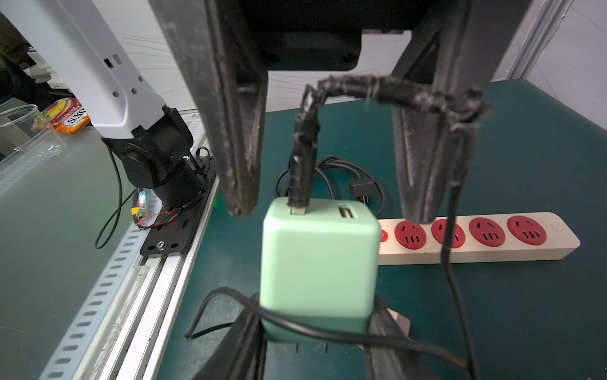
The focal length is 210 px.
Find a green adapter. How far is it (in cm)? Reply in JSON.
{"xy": [319, 247], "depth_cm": 7.3}
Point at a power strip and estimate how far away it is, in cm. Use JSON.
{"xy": [547, 240], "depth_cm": 25.5}
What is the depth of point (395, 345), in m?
0.064
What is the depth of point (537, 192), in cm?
33.7
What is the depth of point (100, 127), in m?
0.241
